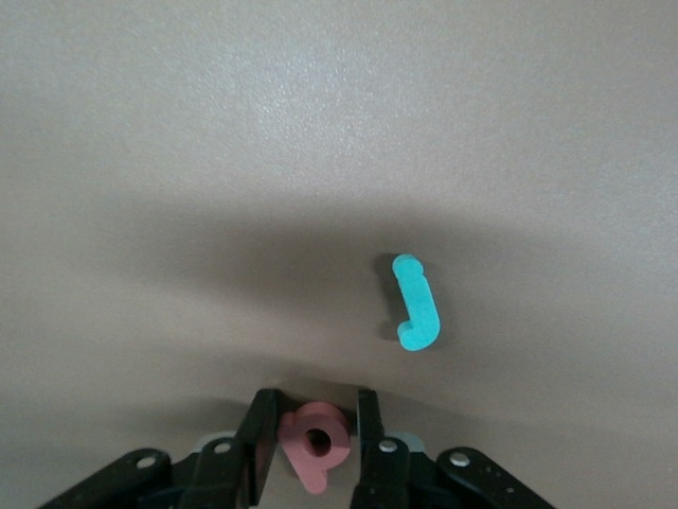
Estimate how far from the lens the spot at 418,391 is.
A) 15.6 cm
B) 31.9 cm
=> A)
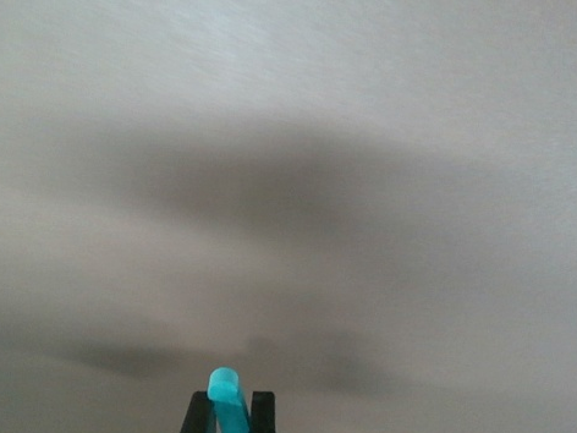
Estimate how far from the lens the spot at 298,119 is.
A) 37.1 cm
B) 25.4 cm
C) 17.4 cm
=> C)
